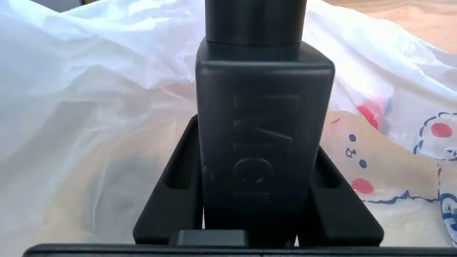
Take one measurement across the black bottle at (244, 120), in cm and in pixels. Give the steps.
Actual size: about 3.3 cm
Opposite edges: (198, 120), (323, 120)
Apparent size = 323 - 198 = 125 px
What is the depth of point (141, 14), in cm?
9.9
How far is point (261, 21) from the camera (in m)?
0.06
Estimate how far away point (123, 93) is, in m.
0.11
